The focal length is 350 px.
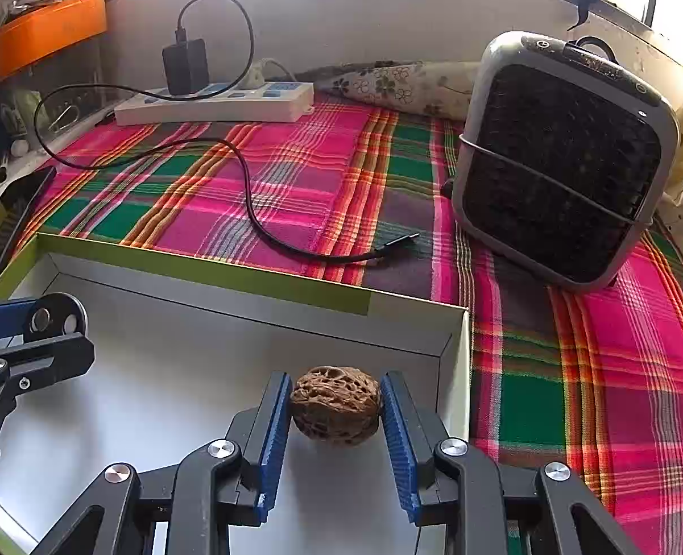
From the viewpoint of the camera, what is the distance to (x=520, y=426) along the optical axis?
128mm

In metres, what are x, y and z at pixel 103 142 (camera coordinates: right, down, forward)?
(-0.282, -0.166, 0.326)

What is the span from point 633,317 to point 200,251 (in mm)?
283

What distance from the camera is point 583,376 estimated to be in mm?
143

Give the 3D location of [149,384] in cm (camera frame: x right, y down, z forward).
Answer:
(-8.4, 4.6, 13.2)

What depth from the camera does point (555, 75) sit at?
4.73 inches

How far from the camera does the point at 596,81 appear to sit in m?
0.109

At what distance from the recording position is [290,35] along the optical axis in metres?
0.372

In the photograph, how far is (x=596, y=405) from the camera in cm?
13.2

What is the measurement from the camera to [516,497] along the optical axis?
61 mm

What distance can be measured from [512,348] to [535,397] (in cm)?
2.8

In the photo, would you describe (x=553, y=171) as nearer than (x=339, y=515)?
No

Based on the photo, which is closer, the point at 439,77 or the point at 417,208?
the point at 417,208

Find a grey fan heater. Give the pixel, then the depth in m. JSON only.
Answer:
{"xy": [559, 162], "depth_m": 0.143}

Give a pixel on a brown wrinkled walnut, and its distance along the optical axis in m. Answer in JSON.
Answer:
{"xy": [335, 412], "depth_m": 0.102}

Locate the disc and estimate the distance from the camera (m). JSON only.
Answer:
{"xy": [59, 317], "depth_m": 0.122}

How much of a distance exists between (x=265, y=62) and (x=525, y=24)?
319 millimetres

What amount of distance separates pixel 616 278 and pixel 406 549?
0.748 feet

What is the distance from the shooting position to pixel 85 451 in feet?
0.349

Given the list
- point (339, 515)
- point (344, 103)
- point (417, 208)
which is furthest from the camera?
point (344, 103)
